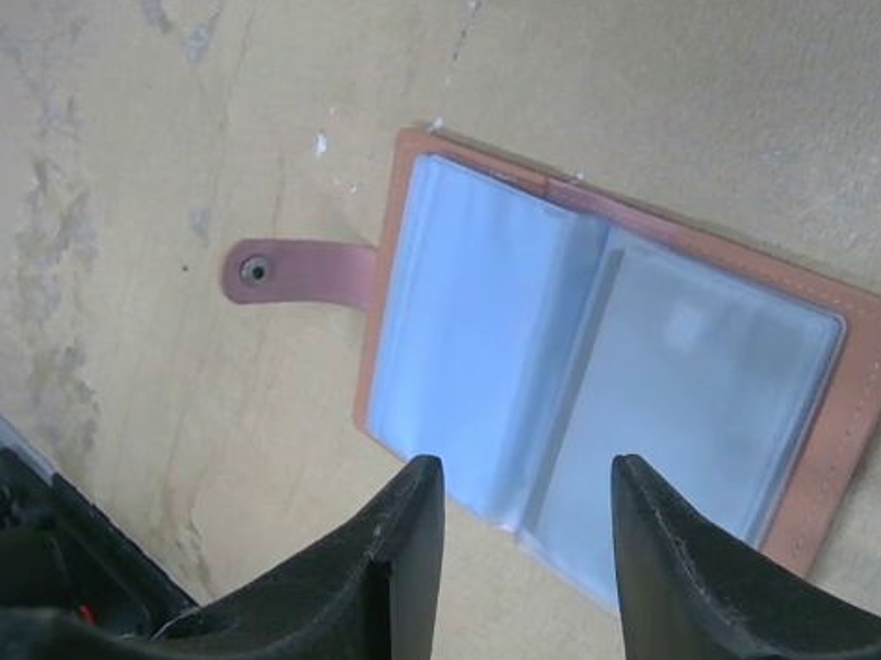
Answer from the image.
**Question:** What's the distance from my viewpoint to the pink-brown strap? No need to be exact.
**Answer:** 0.26 meters

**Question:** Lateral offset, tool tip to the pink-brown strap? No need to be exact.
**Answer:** left: 0.08 meters

